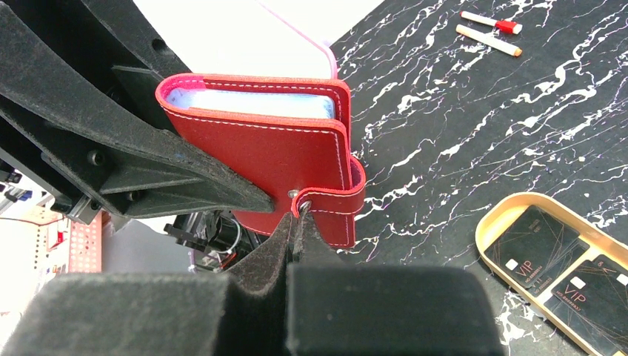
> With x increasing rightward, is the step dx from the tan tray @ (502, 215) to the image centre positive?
no
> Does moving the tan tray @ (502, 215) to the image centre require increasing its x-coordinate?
no
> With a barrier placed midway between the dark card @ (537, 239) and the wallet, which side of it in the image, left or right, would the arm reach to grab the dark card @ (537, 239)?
right
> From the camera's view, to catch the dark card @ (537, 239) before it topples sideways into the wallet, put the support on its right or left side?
left
